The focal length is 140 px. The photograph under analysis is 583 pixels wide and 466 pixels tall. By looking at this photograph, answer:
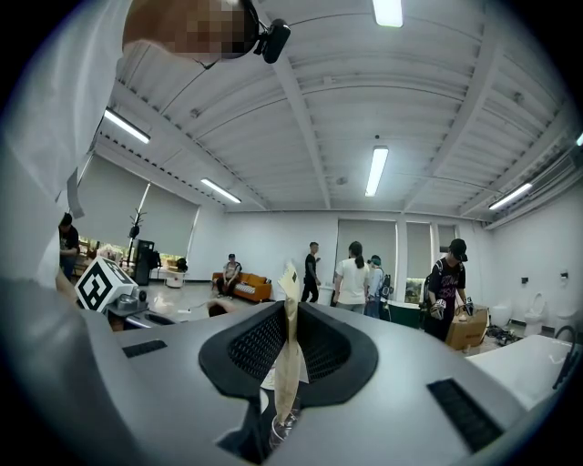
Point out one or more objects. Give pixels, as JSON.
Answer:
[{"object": "toothbrush", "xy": [287, 355]}]

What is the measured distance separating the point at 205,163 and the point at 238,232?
2581mm

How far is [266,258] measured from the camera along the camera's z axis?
3.83m

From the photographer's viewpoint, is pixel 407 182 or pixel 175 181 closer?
pixel 407 182

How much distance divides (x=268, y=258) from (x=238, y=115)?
130.71 inches

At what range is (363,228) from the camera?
3304 mm

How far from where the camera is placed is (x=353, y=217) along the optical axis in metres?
3.41

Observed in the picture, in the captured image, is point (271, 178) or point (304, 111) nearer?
point (304, 111)

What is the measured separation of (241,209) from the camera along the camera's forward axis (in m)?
4.45

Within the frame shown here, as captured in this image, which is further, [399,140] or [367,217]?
[367,217]

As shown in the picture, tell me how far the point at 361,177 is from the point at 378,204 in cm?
114.5

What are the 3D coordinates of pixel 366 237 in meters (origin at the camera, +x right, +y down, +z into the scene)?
(1.885, 0.064, 3.238)

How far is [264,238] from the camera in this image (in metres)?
4.00

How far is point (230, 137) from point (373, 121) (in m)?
2.01

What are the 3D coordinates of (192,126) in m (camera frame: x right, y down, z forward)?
(-1.509, -1.630, 1.470)

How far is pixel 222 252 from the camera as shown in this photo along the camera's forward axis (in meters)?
4.35

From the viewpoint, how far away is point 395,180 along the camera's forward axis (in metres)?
2.17

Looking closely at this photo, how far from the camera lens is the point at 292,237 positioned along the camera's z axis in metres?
3.76
